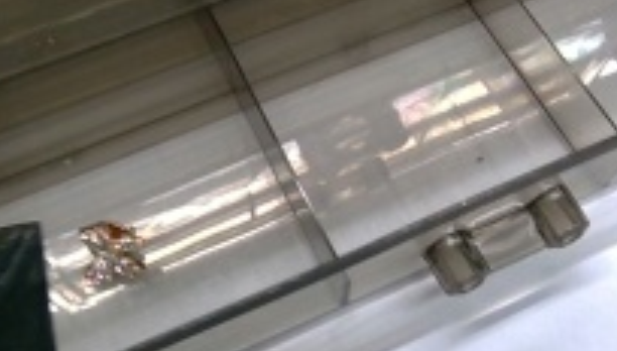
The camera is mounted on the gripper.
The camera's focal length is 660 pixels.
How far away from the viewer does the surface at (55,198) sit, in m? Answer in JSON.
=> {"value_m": 0.167}
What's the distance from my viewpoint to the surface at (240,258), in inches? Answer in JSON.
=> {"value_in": 6.2}
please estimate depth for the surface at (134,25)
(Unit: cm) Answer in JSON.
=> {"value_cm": 14.4}
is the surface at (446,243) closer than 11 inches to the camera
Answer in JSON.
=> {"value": true}
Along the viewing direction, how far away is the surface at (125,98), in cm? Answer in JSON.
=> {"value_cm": 18.1}
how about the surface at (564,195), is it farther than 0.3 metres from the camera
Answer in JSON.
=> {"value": false}
